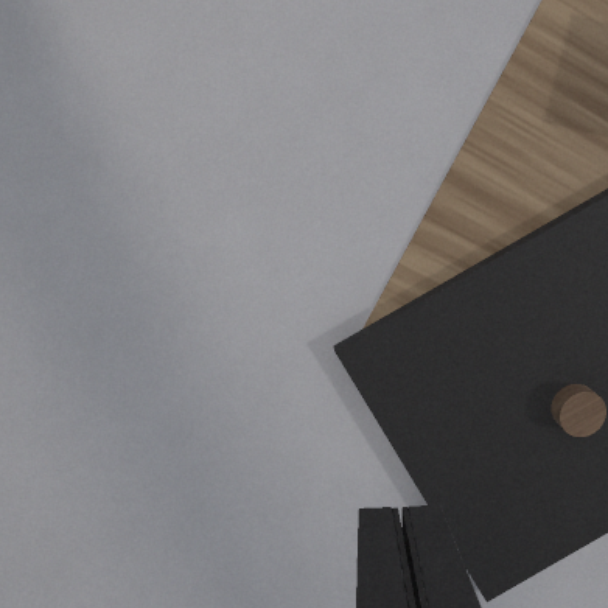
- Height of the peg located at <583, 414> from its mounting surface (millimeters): 10 mm
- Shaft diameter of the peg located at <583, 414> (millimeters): 25 mm
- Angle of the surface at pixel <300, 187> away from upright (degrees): 90 degrees
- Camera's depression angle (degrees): 74 degrees
